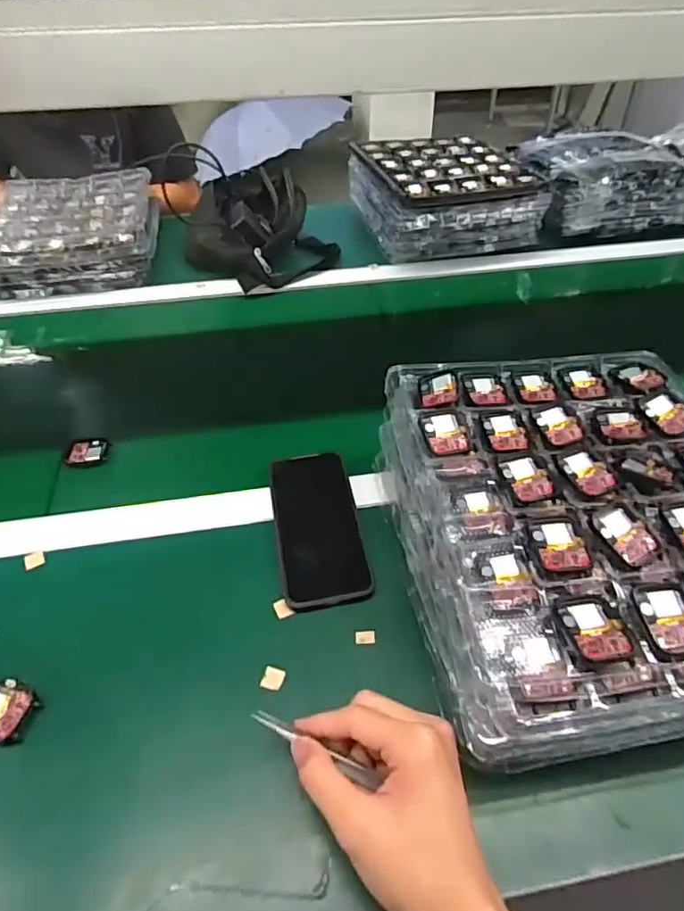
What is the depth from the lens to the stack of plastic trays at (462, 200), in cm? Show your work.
Edge pixels: (352, 202), (550, 190)
True size parallel to the image plane ≈ 35.6 cm
Size in the image = √((550 − 352)² + (202 − 190)²) = 198 px
Focal length ≈ 560 px
Depth = focal length × true size ÷ size in the image = 560 × 35.6 ÷ 198 = 100.7 cm
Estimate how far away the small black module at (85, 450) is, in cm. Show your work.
Edge pixels: (65, 455), (110, 451)
True size parallel to the image plane ≈ 5.0 cm
Size in the image = √((110 − 65)² + (455 − 451)²) = 45 px
Depth = focal length × true size ÷ size in the image = 560 × 5.0 ÷ 45 = 62.2 cm
